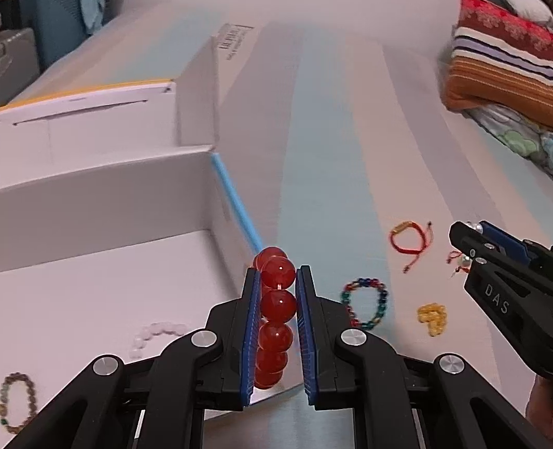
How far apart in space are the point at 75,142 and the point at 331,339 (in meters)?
0.507

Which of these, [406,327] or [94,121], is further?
[94,121]

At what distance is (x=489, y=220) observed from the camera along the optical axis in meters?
0.506

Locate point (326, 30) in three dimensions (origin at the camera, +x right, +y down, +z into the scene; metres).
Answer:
(0.192, -0.734, 1.043)

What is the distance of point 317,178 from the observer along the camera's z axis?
0.501 meters

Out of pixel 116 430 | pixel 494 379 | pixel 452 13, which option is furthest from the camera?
pixel 452 13

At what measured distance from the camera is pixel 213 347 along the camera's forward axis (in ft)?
0.241

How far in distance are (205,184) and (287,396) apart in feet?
0.767

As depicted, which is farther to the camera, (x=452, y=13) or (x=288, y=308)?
(x=452, y=13)

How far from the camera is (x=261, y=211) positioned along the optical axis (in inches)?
16.86

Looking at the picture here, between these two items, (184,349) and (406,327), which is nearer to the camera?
(184,349)

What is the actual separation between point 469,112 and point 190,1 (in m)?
1.104

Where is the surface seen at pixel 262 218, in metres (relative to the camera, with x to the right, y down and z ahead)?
(-0.019, -0.009, 0.422)

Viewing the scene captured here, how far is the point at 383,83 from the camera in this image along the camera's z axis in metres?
0.849

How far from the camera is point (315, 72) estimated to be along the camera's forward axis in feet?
2.670

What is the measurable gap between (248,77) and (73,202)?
1.961 ft

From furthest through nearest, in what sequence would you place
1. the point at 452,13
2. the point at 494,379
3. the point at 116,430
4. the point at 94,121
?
the point at 452,13 → the point at 94,121 → the point at 494,379 → the point at 116,430

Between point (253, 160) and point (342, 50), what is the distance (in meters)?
0.713

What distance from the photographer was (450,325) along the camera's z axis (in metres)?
0.348

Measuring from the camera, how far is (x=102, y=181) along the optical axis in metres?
0.275

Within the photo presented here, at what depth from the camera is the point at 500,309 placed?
12.2 cm

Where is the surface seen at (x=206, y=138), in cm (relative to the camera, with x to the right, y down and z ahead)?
(-7.6, -9.2, 33.1)

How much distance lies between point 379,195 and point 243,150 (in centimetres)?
23.7
